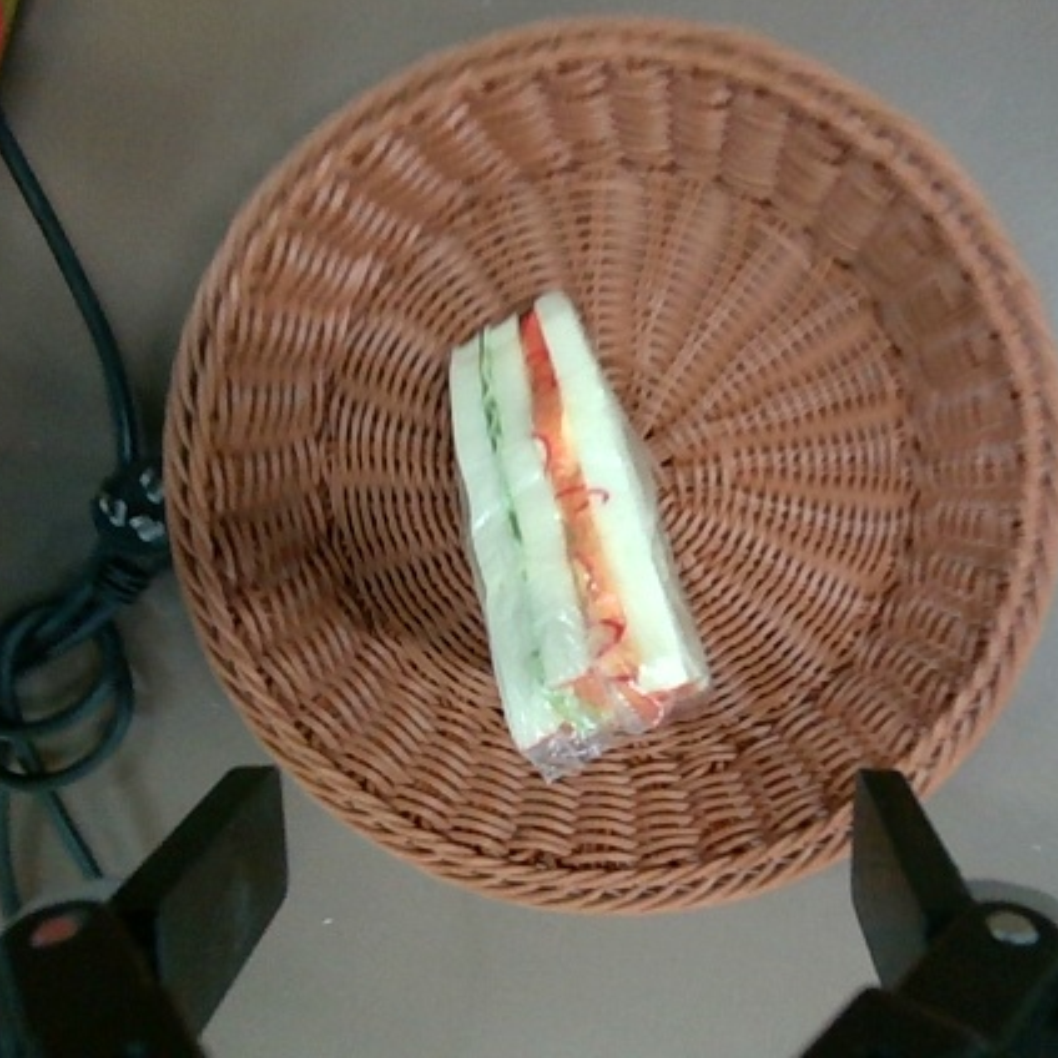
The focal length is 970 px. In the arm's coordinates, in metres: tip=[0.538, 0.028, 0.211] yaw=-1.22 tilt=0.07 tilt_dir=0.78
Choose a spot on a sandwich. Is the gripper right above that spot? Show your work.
Sandwich: pixel (567, 547)
Going straight down, the gripper lands at: (609, 640)
Error right in the image ≈ -0.013 m
Error up in the image ≈ 0.021 m
Image right, in the arm's axes = (cos(yaw), sin(yaw)) = (cos(-1.22), sin(-1.22)) = (0.344, -0.939)
Image up, in the arm's axes = (-sin(yaw), cos(yaw)) = (0.939, 0.344)
Move = error right × image right + error up × image up = -0.013 × (0.344, -0.939) + 0.021 × (0.939, 0.344) = (0.015, 0.019) m
Target = tip + move = (0.538, 0.028) + (0.015, 0.019) = (0.553, 0.047) m
Length of the move = √(0.015² + 0.019²) = 0.024 m
Lined up (within 0.02 m)? 0.024 ≥ 0.02, so no
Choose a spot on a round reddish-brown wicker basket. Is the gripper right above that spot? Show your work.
Round reddish-brown wicker basket: pixel (839, 360)
Going straight down, the gripper lands at: (609, 640)
Error right in the image ≈ 0.077 m
Error up in the image ≈ 0.073 m
Image right, in the arm's axes = (cos(yaw), sin(yaw)) = (cos(-1.22), sin(-1.22)) = (0.344, -0.939)
Image up, in the arm's axes = (-sin(yaw), cos(yaw)) = (0.939, 0.344)
Move = error right × image right + error up × image up = 0.077 × (0.344, -0.939) + 0.073 × (0.939, 0.344) = (0.095, -0.047) m
Target = tip + move = (0.538, 0.028) + (0.095, -0.047) = (0.633, -0.019) m
Length of the move = √(0.095² + (-0.047)²) = 0.106 m
Lined up (within 0.02 m)? 0.106 ≥ 0.02, so no
